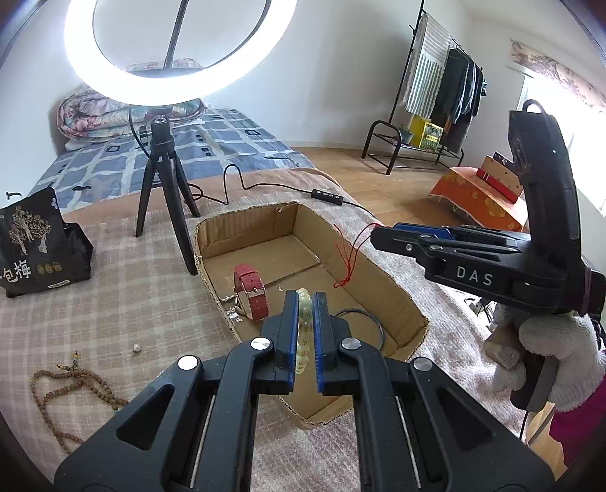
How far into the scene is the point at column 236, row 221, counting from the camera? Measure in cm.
31.0cm

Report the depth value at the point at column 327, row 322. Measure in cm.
9.3cm

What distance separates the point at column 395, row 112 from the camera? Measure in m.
1.665m

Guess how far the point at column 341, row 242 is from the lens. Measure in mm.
306mm

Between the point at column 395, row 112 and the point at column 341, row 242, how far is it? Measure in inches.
74.2in

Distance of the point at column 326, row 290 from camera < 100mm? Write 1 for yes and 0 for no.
0

